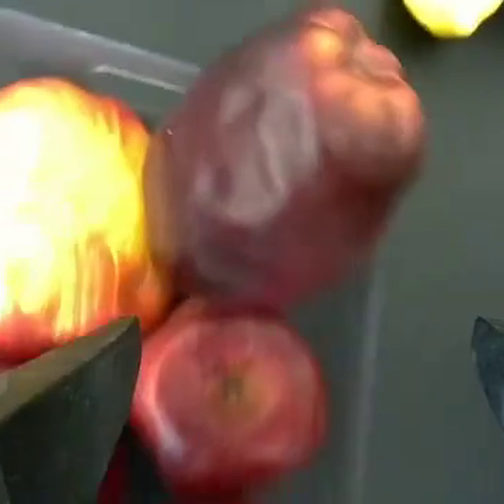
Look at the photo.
Question: How far must you still advance to be level with the shiny red apple located at column 228, row 410? No need to be exact.
Answer: 5 mm

Question: What distance is the dark-red fruit located at column 284, row 153 from the robot's fingertips? No need to be exact.
Answer: 46 mm

Question: vertical offset of the shiny red apple located at column 228, row 410 from the tool axis in the tool frame? No need to be exact.
Answer: down: 27 mm

Question: Where does the shiny red apple located at column 228, row 410 sit, left or right, with respect to the gripper?
Answer: left

